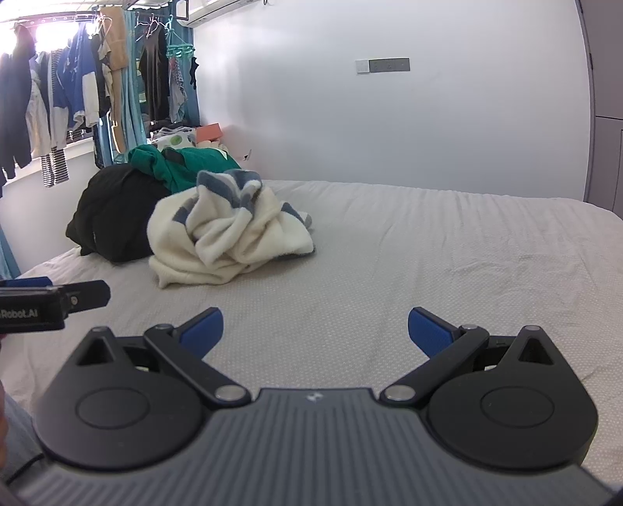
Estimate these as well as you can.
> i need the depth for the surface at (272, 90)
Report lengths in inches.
69.1 in, roughly.
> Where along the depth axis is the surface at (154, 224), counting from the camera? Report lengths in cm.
The surface at (154, 224) sits about 52.1 cm away.
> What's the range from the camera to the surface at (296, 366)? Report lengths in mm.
Looks like 315 mm.
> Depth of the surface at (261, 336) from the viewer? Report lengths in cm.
Roughly 36.6 cm from the viewpoint.
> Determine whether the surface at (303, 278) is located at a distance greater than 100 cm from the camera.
Nope
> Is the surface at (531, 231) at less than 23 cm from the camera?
Nope
